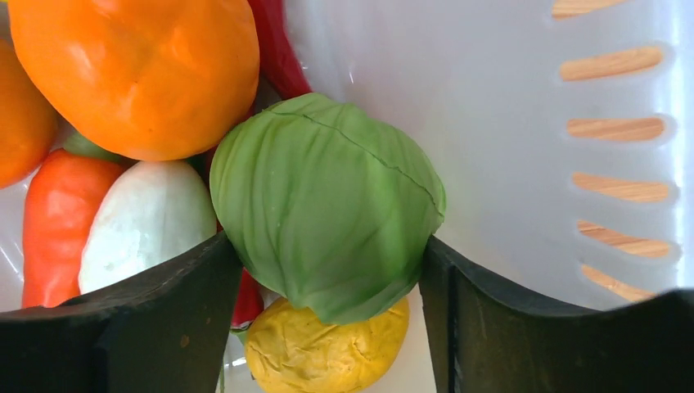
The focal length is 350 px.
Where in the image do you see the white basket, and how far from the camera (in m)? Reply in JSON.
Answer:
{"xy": [507, 123], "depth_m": 0.202}

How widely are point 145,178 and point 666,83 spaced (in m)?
0.272

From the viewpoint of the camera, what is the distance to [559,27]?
19.1 cm

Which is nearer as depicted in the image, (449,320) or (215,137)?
(449,320)

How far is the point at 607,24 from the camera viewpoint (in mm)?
191

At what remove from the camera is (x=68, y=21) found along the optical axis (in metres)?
0.102

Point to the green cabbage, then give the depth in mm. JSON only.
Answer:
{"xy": [327, 196], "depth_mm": 104}

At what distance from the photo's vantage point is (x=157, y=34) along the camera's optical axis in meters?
0.107

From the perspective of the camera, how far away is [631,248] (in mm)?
221

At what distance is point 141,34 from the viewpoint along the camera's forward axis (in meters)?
0.106

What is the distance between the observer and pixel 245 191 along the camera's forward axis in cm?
11.1

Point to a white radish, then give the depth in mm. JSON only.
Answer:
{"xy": [143, 221], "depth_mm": 140}

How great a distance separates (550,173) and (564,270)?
6.6 cm

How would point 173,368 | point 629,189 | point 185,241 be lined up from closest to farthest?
point 173,368 < point 185,241 < point 629,189

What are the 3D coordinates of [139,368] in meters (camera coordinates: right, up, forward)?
(-0.039, -0.034, 0.067)

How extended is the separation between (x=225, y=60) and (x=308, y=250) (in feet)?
0.231

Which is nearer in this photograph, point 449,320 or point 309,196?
point 449,320

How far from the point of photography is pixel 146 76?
110mm

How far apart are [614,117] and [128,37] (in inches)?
9.53

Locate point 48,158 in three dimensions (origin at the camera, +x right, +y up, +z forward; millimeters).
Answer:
(-131, 16, 154)
